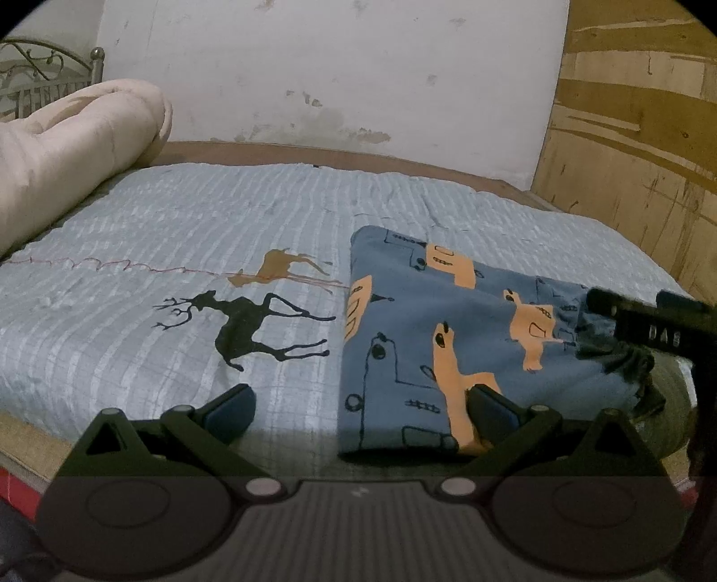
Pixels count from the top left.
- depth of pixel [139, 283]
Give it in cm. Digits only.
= 22.3
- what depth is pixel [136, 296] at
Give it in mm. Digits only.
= 204
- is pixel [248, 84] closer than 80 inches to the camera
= yes
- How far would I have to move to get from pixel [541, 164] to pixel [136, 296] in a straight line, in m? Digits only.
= 1.702
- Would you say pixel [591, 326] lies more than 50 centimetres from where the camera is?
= no
